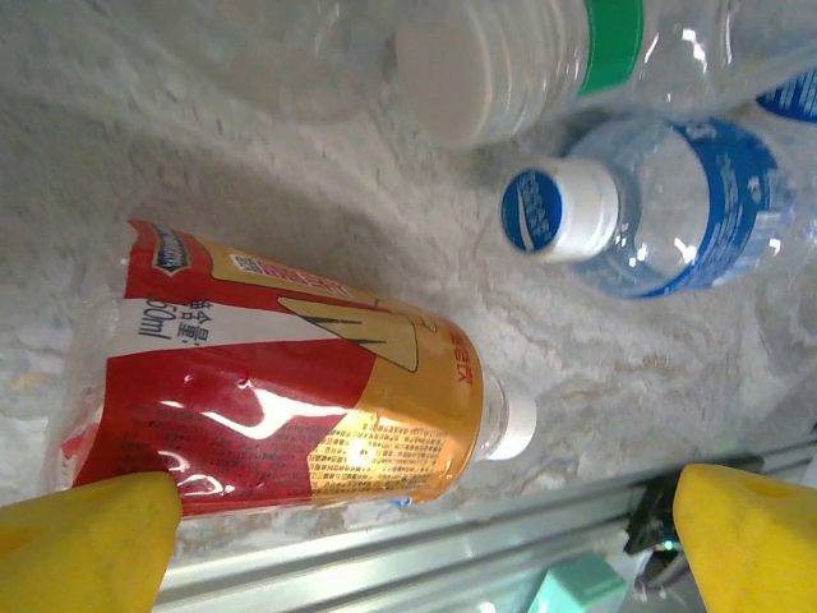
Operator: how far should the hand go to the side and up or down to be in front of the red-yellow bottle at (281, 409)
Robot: 1.1 inches left; 0.5 inches up
